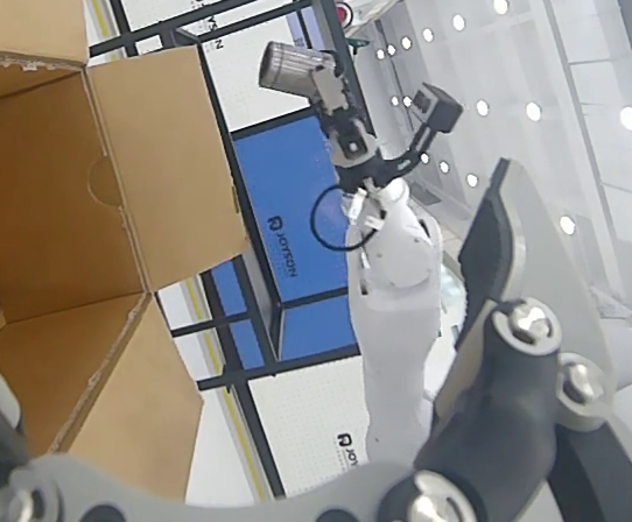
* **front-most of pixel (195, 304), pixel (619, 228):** pixel (195, 304)
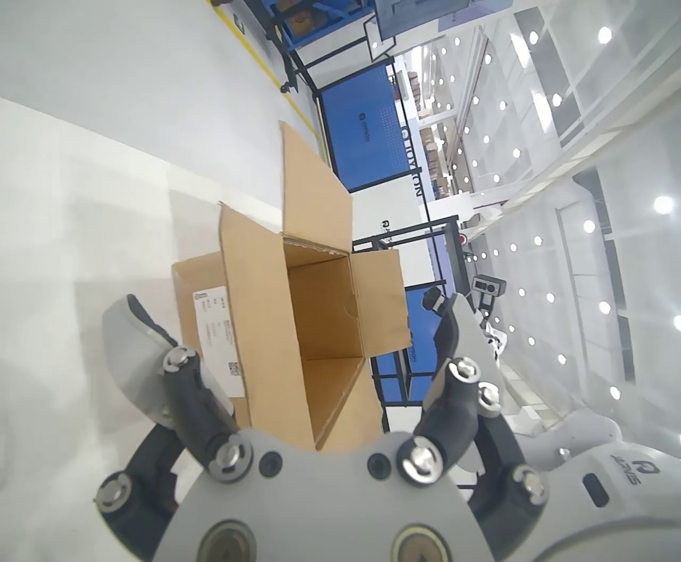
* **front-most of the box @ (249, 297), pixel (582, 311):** the box @ (249, 297)
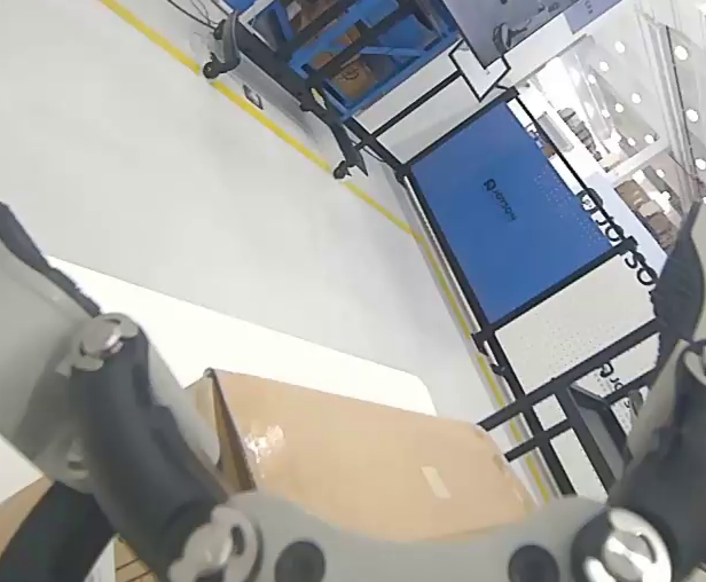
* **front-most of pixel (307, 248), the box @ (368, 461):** the box @ (368, 461)
